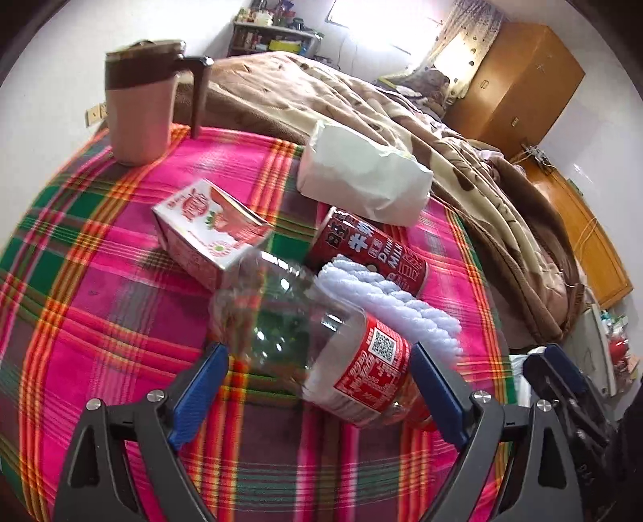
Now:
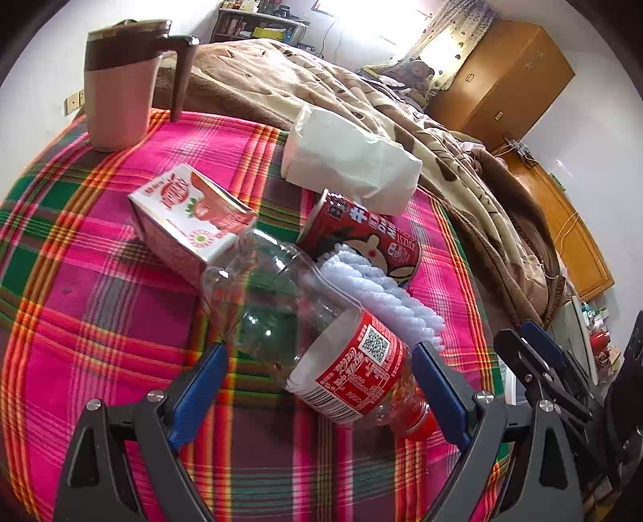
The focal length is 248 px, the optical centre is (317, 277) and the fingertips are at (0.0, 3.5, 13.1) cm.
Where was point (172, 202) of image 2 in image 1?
[192, 215]
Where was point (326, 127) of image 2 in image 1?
[339, 142]
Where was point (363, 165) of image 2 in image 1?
[376, 178]
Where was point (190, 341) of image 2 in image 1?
[207, 342]
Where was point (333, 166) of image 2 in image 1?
[346, 179]
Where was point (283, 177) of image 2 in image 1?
[299, 190]
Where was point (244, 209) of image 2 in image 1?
[260, 221]
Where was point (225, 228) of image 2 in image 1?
[242, 239]
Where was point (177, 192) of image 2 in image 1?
[198, 206]
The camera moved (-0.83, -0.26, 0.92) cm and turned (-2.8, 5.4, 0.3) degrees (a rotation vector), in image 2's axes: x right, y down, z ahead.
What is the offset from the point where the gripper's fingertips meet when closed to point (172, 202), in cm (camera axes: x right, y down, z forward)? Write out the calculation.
In image 1: (192, 215)
Lens distortion: too large to triangulate
Depth by eye ≈ 12.1 cm
Right of the camera ≈ -8.4 cm
Down from the camera ≈ -4.3 cm
From the fingertips = (right, down, depth) - fingertips = (-8.4, -4.3, 12.1) - (0.0, 3.5, 13.1) = (-8.4, -7.8, -1.0) cm
Between the fingers? no
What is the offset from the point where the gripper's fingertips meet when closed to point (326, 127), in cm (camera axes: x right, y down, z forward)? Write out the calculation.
In image 1: (339, 142)
Lens distortion: too large to triangulate
Depth by eye ≈ 19.7 cm
Right of the camera ≈ 0.8 cm
Down from the camera ≈ -13.7 cm
From the fingertips = (right, down, depth) - fingertips = (0.8, -13.7, 19.7) - (0.0, 3.5, 13.1) = (0.8, -17.2, 6.6) cm
Between the fingers? no
